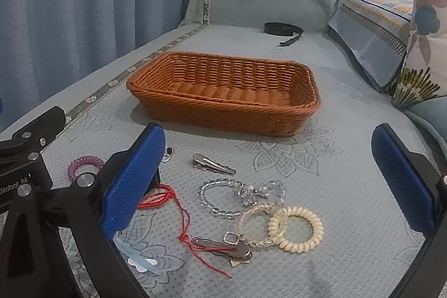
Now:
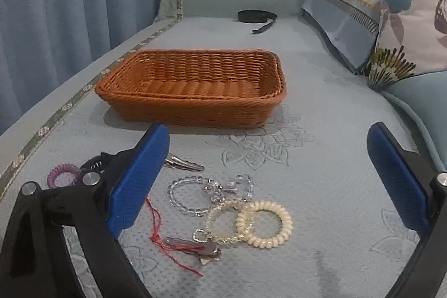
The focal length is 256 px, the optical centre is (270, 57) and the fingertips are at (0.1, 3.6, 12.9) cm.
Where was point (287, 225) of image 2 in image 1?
[319, 231]
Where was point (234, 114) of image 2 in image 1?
[266, 121]
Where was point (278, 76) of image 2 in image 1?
[312, 88]
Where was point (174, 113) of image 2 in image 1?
[205, 116]
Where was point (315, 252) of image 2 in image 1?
[343, 258]
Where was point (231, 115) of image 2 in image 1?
[263, 122]
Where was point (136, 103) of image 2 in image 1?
[167, 102]
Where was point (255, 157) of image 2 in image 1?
[286, 164]
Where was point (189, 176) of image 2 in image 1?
[221, 179]
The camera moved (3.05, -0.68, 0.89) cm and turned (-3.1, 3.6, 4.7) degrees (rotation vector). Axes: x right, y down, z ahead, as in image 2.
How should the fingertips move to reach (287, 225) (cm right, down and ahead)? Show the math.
Match in image 1: (319, 231)
Lens distortion: too large to triangulate
Depth by eye ≈ 20.9 cm
Right of the camera ≈ 1.6 cm
Down from the camera ≈ 16.3 cm
Offset = (right, down, depth) - fingertips = (1.6, 16.3, 20.9) - (0.1, 3.6, 12.9) = (1.5, 12.7, 8.0) cm
Would the fingertips close on that exact spot? no
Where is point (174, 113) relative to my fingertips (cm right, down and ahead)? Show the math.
Match in image 1: (205, 116)
Lens distortion: too large to triangulate
Depth by eye ≈ 33.5 cm
Right of the camera ≈ -13.5 cm
Down from the camera ≈ 7.8 cm
Offset = (right, down, depth) - fingertips = (-13.5, 7.8, 33.5) - (0.1, 3.6, 12.9) = (-13.6, 4.2, 20.6) cm
Would the fingertips close on that exact spot? no
